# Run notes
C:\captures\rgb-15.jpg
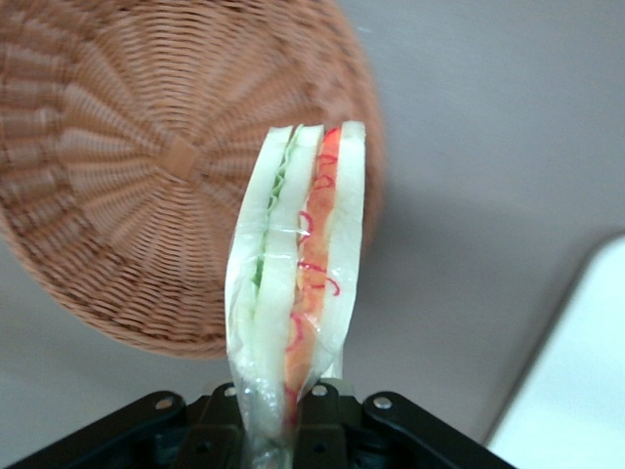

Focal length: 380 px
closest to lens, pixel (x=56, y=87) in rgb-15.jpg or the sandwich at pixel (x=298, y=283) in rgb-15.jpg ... The sandwich at pixel (x=298, y=283) in rgb-15.jpg.
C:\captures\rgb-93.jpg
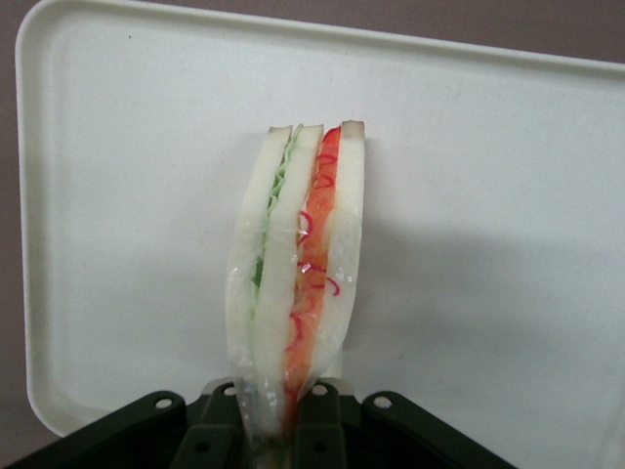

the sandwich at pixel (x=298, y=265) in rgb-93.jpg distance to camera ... 5.5 inches.
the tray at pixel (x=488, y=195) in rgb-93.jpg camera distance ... 8.2 inches.
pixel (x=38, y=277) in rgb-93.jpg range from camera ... 9.2 inches.
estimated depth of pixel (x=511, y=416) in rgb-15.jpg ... 12.7 inches.
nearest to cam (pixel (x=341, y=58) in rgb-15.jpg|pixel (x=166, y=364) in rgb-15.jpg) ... Pixel (x=341, y=58) in rgb-15.jpg.
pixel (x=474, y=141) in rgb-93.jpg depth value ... 8.0 inches.
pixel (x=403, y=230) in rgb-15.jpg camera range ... 11.5 inches.
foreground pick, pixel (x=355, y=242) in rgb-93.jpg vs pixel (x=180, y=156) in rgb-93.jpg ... Pixel (x=355, y=242) in rgb-93.jpg.
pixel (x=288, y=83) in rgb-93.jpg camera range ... 8.0 inches.
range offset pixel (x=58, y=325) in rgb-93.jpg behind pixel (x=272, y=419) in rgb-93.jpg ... 4.9 inches.
